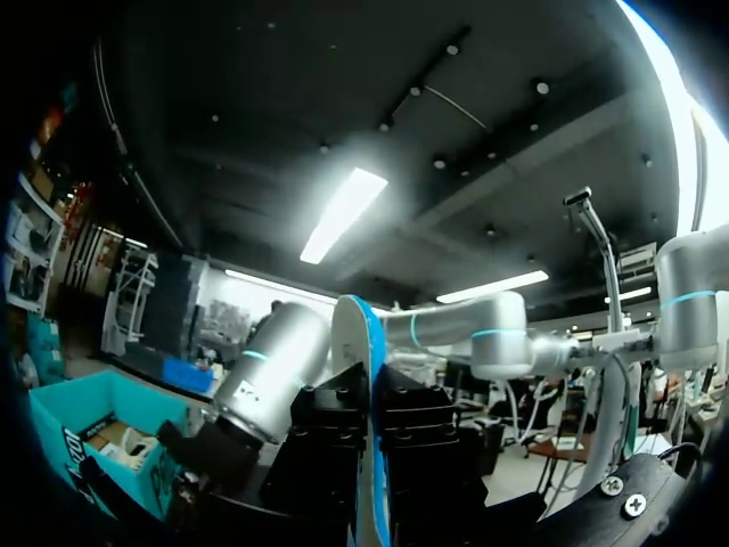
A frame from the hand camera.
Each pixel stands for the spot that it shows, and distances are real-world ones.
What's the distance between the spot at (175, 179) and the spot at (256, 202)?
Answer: 1.38 m
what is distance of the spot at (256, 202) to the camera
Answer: 2.83 m
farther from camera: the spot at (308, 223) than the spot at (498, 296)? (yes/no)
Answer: yes
